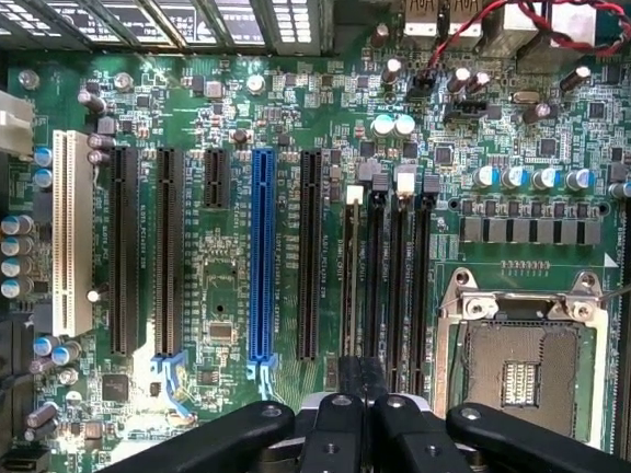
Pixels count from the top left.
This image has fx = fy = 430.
**Question:** depth from camera for pixel (x=239, y=148)
**Answer:** 0.190 metres.

**Question:** depth from camera for pixel (x=161, y=118)
**Answer:** 0.191 metres.

**Question:** depth from camera for pixel (x=312, y=283)
**Answer:** 0.182 metres.

